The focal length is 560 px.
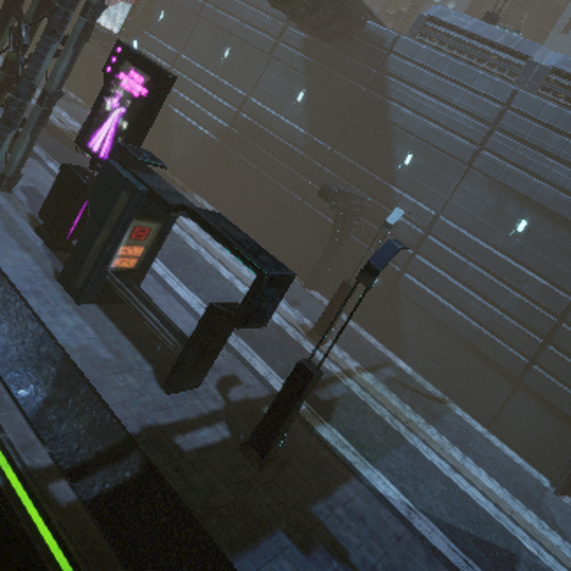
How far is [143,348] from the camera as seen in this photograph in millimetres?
14497

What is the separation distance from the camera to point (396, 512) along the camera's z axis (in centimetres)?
1438

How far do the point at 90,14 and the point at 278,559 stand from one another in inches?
587

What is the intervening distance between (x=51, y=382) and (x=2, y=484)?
2517 millimetres

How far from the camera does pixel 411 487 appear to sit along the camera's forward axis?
15.8 meters

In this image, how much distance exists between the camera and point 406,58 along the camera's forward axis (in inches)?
933

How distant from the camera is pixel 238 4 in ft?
93.6

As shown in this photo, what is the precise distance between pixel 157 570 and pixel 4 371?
5266 mm

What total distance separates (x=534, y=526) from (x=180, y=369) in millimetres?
11793

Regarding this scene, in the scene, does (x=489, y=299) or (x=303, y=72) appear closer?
(x=489, y=299)

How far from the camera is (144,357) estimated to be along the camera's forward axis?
14.2 meters

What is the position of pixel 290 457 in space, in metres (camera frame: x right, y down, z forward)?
(0.15, 3.85, 13.95)

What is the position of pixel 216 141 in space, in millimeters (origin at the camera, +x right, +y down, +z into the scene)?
(-3634, -7790, 29199)

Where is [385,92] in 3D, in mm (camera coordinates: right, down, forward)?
(4548, -8789, 24190)

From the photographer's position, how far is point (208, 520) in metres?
10.9

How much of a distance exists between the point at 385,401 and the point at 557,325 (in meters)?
7.39

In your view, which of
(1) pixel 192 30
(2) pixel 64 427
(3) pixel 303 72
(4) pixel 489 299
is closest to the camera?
(2) pixel 64 427

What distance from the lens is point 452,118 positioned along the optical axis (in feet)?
74.3

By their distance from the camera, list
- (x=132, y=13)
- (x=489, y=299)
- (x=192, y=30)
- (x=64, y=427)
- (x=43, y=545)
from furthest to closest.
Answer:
(x=132, y=13) → (x=192, y=30) → (x=489, y=299) → (x=64, y=427) → (x=43, y=545)

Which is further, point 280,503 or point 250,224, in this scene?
point 250,224

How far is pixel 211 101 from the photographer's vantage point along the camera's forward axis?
29.4 metres

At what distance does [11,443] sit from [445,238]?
1747cm

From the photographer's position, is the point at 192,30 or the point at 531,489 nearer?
the point at 531,489
